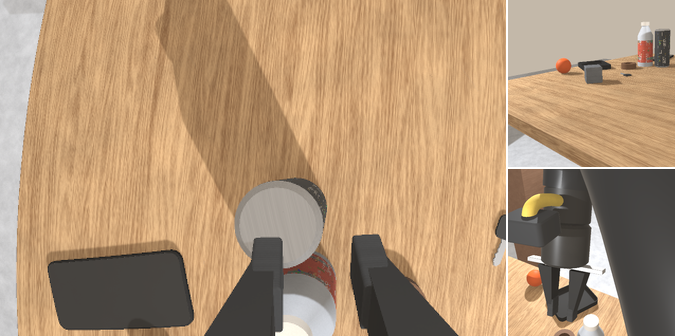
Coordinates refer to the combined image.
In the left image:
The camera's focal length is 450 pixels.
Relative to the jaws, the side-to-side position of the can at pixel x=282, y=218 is 1.2 cm to the left.
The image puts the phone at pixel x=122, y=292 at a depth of 39.1 cm.
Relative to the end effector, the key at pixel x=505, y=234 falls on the right.
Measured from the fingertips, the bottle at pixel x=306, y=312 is 12.0 cm away.
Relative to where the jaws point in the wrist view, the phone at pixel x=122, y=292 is 18.1 cm down.
